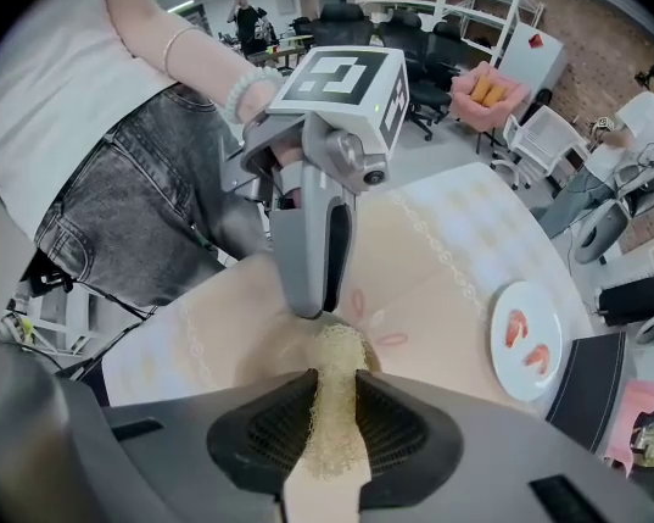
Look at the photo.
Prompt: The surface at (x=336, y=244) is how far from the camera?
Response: 15.6 centimeters

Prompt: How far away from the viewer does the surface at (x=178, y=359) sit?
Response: 17.6 centimeters

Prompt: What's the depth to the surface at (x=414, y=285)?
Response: 19.7 centimeters

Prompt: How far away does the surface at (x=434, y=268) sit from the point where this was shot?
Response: 20.4 centimeters

